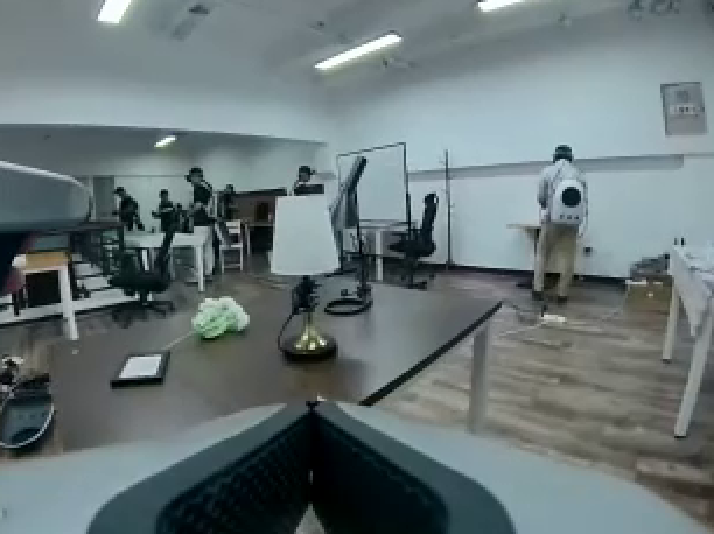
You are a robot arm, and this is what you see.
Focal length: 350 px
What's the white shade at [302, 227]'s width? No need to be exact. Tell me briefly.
The width of the white shade at [302, 227] is 5 in.
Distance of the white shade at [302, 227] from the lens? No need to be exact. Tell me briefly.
The range from the camera to the white shade at [302, 227] is 29 in.
